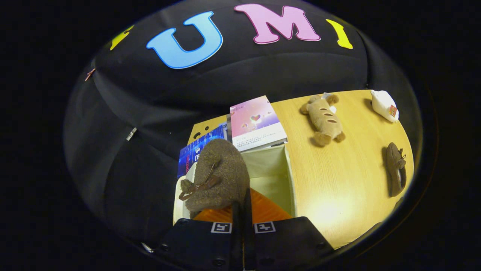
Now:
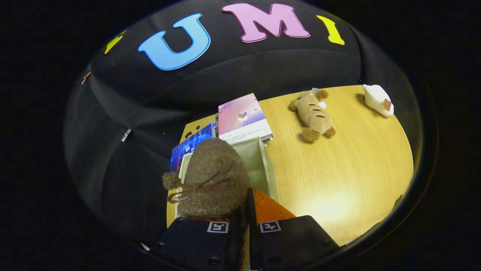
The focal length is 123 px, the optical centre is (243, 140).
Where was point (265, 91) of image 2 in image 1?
[276, 93]
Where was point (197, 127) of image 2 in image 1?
[206, 128]
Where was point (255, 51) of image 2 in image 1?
[267, 53]
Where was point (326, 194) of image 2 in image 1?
[335, 197]
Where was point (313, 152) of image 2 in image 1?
[324, 156]
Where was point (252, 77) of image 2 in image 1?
[264, 79]
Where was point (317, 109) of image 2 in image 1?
[329, 114]
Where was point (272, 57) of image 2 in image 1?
[284, 60]
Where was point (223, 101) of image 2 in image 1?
[234, 103]
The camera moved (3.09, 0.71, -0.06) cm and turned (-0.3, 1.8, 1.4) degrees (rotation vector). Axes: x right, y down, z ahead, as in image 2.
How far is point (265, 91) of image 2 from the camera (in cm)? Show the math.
In image 1: (276, 93)
Lens distortion: too large to triangulate
Depth by eye ≈ 59.1 cm
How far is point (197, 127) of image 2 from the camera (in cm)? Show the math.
In image 1: (206, 128)
Lens distortion: small
With the camera's turn undone = (206, 128) rotated by (0.3, -1.8, -1.4) degrees = (201, 128)
Disparity in x = 201 - 197 = 4 px, too small to triangulate
Depth by eye ≈ 66.6 cm
